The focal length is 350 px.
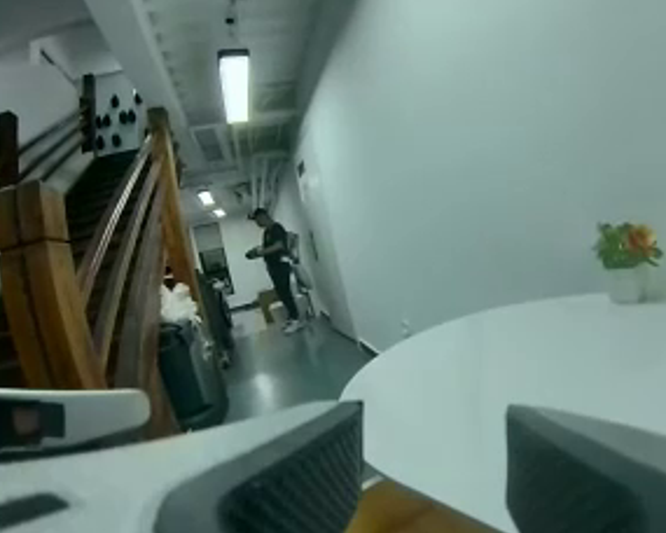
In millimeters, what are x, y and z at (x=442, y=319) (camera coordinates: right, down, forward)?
(460, 233, 1451)

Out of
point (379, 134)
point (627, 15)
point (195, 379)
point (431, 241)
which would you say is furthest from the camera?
point (195, 379)

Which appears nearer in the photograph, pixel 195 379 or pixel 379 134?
pixel 379 134

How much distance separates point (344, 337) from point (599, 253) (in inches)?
126.78

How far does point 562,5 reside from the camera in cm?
51.7

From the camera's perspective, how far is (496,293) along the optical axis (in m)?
1.03

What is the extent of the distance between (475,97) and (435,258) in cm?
67.7

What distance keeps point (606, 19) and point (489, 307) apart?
0.90 metres

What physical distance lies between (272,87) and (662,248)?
3.52m

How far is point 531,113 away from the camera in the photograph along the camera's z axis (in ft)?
2.29

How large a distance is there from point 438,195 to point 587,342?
0.91 m

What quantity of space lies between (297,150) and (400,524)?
3.71 metres

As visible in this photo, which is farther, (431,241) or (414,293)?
(414,293)

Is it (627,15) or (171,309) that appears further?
(171,309)

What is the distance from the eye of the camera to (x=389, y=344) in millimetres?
2299

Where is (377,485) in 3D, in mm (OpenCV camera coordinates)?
(51, 322, 478)

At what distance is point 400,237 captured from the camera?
1.68 m

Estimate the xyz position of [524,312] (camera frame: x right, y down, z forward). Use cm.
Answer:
(37.4, 9.8, 62.7)

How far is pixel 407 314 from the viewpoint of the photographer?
1.84 metres

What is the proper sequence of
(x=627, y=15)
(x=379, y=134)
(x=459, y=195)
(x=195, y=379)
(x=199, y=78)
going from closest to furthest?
(x=627, y=15) < (x=459, y=195) < (x=379, y=134) < (x=195, y=379) < (x=199, y=78)

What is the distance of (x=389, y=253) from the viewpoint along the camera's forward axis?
6.179 feet

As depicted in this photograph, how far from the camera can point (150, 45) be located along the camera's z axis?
195.9cm

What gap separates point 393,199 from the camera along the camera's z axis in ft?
5.37
